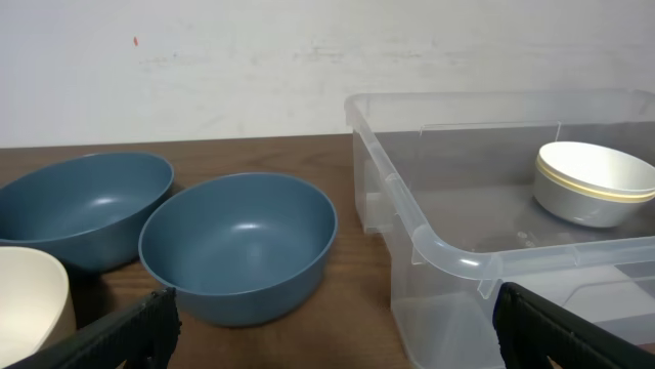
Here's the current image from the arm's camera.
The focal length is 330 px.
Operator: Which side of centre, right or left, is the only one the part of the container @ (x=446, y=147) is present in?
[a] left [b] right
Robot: [b] right
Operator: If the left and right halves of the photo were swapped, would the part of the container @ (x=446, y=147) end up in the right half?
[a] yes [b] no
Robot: [b] no
